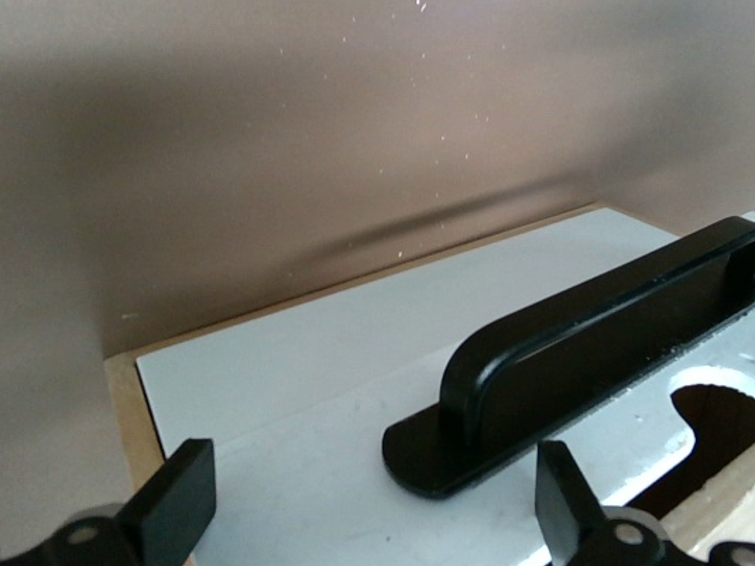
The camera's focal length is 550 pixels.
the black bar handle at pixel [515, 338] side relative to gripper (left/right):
right
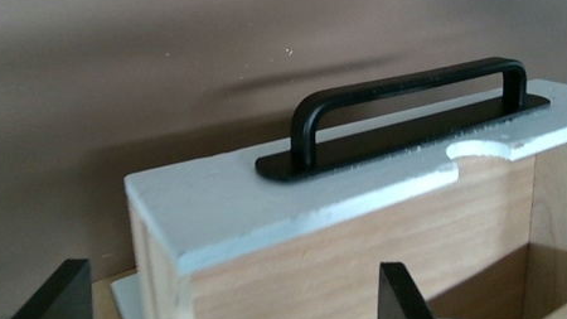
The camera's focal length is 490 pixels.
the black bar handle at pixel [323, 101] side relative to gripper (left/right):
right
